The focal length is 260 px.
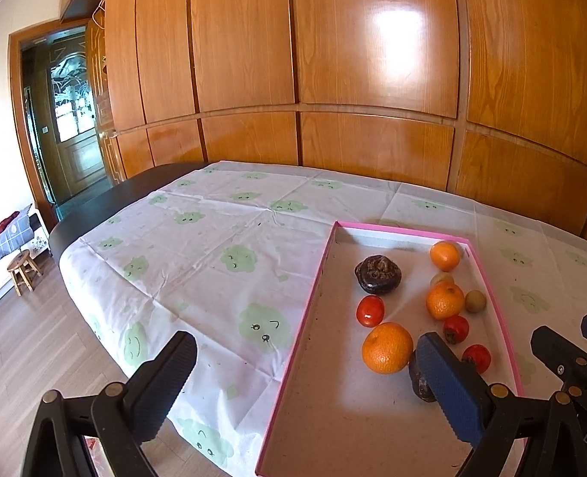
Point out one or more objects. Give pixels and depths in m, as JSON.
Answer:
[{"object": "pink-rimmed tray", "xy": [308, 312], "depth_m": 0.219}, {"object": "largest", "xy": [387, 347], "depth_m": 0.170}]

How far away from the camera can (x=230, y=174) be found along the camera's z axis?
2.120 feet

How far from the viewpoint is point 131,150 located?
3.567 ft

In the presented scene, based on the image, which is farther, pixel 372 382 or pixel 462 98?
pixel 462 98

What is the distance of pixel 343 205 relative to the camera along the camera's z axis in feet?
1.450

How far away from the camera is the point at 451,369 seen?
68mm

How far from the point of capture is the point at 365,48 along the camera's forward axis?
1.442ft

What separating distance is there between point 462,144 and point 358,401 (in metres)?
0.523

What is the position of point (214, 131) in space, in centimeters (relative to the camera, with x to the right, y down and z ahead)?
(-25.2, -34.2, 76.5)

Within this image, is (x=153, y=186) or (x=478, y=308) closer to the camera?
(x=478, y=308)

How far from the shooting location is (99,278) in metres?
0.323

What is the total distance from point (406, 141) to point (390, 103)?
0.089 m

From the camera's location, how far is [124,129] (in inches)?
40.76

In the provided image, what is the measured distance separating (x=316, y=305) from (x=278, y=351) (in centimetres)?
5.9

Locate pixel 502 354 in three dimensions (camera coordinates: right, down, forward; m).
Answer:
(0.183, 0.099, 0.160)

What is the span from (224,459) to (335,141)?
2.041 feet

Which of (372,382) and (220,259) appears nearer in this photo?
(372,382)

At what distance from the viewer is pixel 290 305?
0.857 ft
